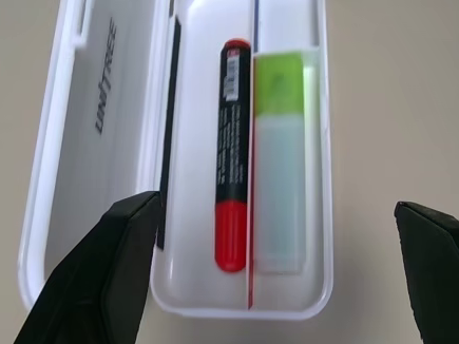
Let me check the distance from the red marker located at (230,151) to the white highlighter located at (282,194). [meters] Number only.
0.034
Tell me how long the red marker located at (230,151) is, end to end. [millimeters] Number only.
126
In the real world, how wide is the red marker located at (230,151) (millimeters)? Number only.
17
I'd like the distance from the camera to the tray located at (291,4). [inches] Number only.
9.7
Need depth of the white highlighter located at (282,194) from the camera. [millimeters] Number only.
211
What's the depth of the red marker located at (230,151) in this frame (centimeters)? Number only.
21.3
